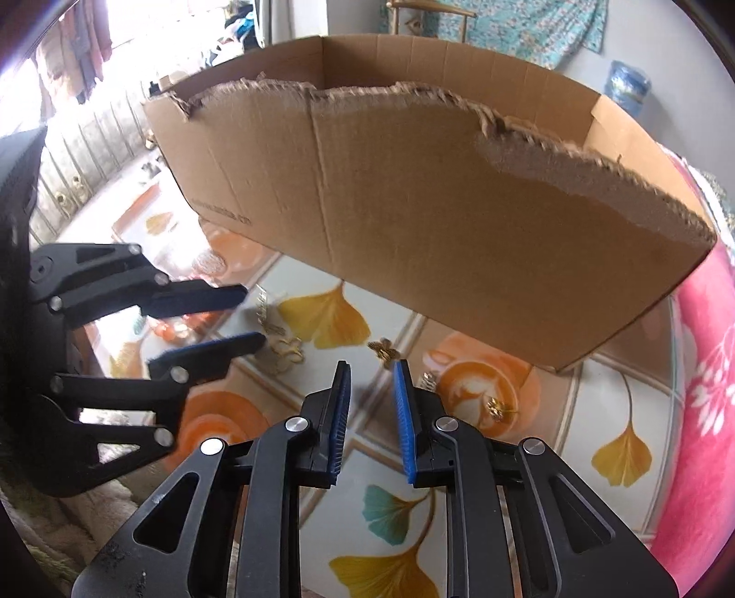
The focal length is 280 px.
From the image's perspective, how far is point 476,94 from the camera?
8.79 inches

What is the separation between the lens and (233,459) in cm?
6.6

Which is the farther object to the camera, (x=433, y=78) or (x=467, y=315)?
(x=433, y=78)

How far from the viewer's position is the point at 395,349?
0.153 m

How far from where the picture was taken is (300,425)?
0.251 ft

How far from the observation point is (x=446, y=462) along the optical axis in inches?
2.53

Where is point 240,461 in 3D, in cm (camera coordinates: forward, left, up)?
(6.5, 3.9, -4.7)

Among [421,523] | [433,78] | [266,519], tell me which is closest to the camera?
[266,519]

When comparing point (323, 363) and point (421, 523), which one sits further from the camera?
point (323, 363)

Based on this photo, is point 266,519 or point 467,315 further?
point 467,315

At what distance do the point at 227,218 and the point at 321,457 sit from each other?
18.3 cm

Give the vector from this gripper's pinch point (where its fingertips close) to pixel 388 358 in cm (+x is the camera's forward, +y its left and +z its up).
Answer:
(2.2, -0.7, 0.5)

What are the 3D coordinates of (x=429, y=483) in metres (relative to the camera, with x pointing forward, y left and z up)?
(0.064, -0.015, -0.050)

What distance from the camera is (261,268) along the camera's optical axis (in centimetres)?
18.4

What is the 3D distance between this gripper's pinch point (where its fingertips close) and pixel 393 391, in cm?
1.9

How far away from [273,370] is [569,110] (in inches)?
13.51

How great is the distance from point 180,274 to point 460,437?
0.216 metres

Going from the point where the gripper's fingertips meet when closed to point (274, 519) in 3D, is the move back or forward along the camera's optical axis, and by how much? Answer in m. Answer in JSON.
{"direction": "back", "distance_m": 0.084}

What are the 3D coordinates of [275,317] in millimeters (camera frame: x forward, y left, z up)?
(165, 60, -11)

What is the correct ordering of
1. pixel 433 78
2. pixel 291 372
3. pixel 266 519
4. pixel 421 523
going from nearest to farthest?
1. pixel 266 519
2. pixel 421 523
3. pixel 291 372
4. pixel 433 78

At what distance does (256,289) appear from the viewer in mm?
176

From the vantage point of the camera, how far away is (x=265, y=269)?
18.3 cm

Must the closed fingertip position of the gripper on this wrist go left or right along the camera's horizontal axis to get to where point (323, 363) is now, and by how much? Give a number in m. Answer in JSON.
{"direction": "left", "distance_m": 0.029}

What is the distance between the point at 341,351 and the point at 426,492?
0.295 feet

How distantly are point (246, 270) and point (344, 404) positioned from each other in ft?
0.428

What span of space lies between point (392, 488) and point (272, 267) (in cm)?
15.5

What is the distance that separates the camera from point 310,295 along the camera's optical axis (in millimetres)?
172
